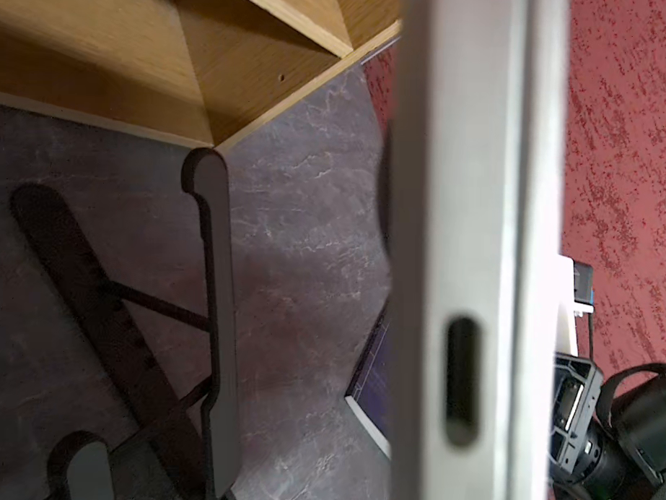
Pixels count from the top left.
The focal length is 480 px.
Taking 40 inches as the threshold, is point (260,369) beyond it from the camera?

no

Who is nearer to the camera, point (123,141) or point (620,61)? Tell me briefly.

Checking point (123,141) against point (620,61), the one with less depth is point (123,141).

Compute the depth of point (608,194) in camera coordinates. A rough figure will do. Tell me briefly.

The estimated depth of point (608,194) from the camera is 26 inches.

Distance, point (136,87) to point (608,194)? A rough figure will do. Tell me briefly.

Straight-line distance, point (136,87) to point (608,194): 24 inches.

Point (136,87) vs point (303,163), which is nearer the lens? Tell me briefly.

Comparing point (136,87) and point (303,163), the smaller distance from the camera belongs to point (136,87).

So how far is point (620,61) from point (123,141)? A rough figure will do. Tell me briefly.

The distance separating point (620,61) and point (123,141) is roughly 26 inches.

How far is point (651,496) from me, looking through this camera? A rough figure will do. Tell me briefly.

The range from the camera to point (651,496) is 12 inches.

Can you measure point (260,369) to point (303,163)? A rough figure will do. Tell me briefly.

The distance from point (260,369) to point (303,163) is 10 inches.

